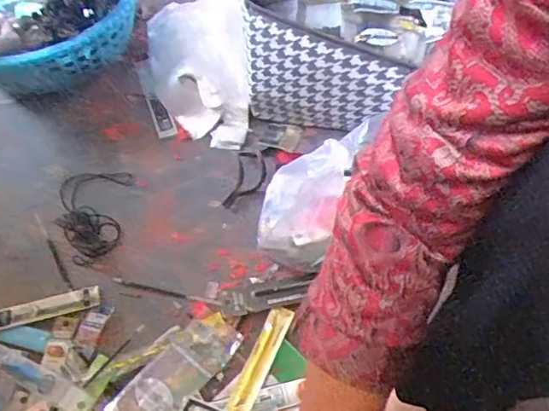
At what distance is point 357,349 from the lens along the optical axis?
307mm

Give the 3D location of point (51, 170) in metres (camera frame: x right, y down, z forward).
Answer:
(-0.292, -0.045, 0.718)

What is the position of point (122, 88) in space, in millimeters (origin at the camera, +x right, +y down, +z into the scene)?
(-223, -173, 804)

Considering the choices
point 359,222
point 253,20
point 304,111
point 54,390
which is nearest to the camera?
point 359,222

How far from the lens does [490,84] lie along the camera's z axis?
20.6 cm

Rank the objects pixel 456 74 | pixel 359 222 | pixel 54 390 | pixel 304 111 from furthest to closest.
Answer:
1. pixel 304 111
2. pixel 54 390
3. pixel 359 222
4. pixel 456 74

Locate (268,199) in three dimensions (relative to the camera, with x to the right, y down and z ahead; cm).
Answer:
(-0.7, -0.7, 63.5)

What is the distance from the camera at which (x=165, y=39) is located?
30.99 inches

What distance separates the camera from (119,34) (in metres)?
0.771

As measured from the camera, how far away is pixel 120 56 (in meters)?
0.804

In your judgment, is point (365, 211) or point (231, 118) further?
point (231, 118)

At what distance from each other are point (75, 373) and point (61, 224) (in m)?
0.190

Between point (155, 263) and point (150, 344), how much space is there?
10.1 centimetres

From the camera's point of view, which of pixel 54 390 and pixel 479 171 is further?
pixel 54 390

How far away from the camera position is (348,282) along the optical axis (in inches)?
12.25

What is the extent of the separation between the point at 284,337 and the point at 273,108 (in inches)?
11.87

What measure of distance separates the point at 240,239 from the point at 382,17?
1.157ft

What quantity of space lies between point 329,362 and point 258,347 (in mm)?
263

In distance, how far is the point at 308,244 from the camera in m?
0.584

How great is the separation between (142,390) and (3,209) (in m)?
0.314

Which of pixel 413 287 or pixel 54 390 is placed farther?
pixel 54 390

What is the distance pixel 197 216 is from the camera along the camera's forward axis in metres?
0.679

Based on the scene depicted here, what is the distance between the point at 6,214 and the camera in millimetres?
695
